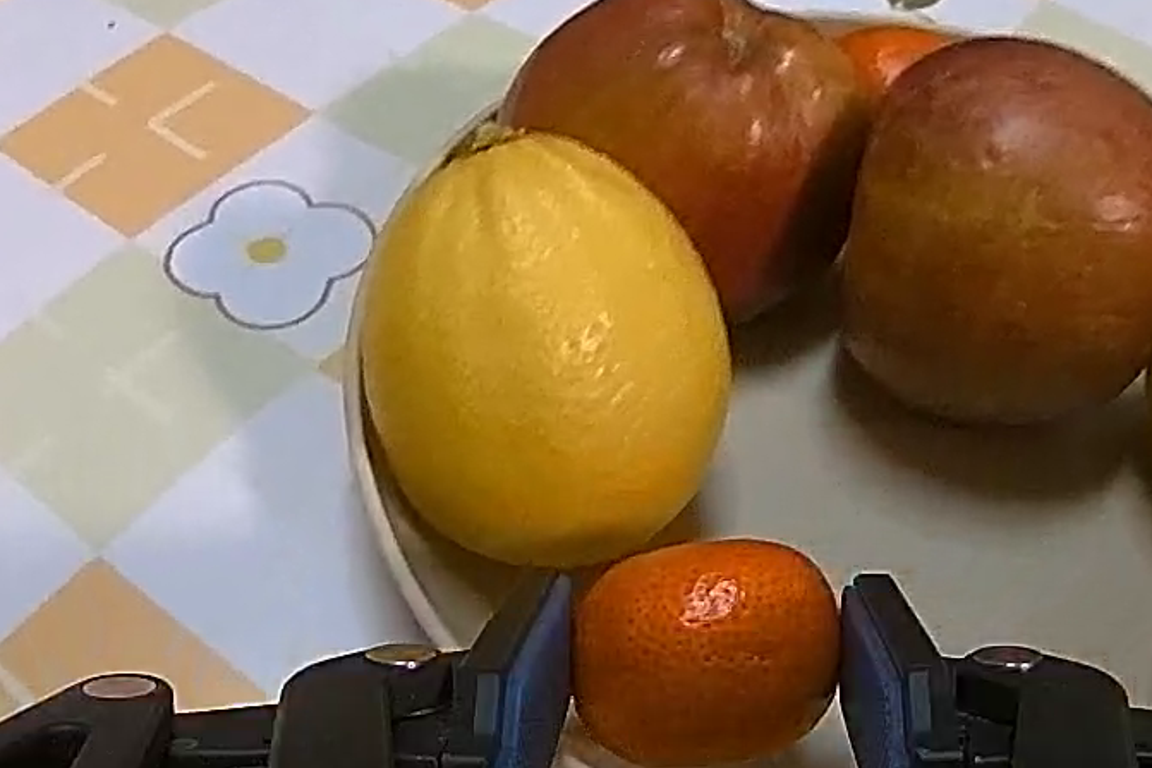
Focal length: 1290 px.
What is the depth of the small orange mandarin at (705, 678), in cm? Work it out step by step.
Real size: about 2.6 cm
Endpoints: (705, 542), (705, 763)
Size in the image = 763 - 542 = 221 px
Depth = focal length * real size / size in the image = 1290 * 2.6 / 221 = 15.2 cm
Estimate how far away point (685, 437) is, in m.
0.19
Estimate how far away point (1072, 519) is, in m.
0.23
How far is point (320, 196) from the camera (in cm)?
27.0
